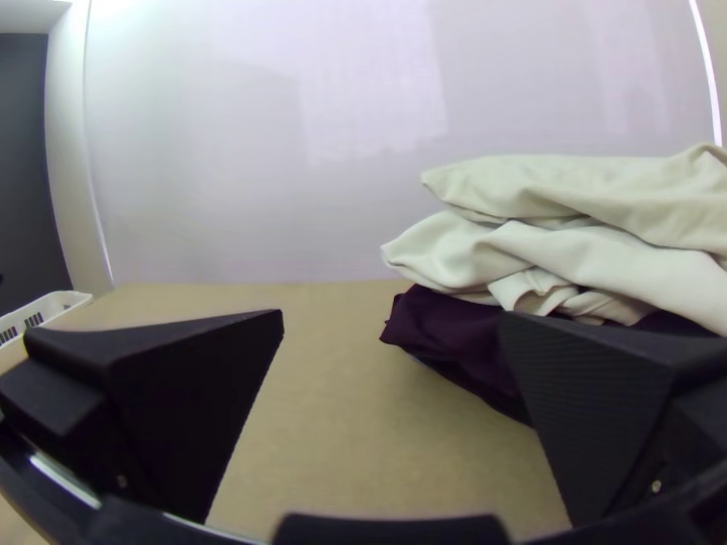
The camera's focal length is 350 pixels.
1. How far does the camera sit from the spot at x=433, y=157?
61.5 cm
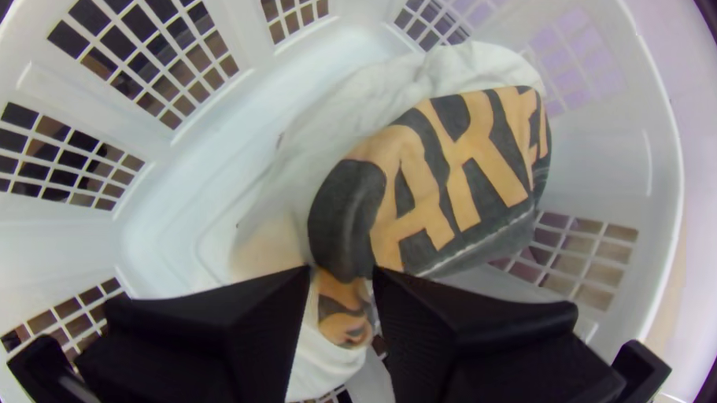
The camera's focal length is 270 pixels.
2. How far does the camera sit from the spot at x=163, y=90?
18.8 cm
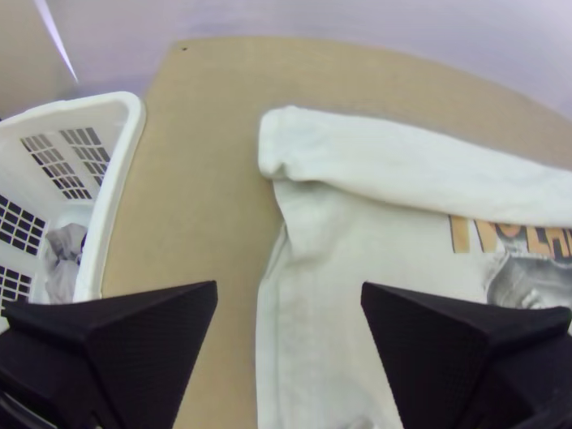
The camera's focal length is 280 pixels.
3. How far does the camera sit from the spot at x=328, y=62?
31.8 cm
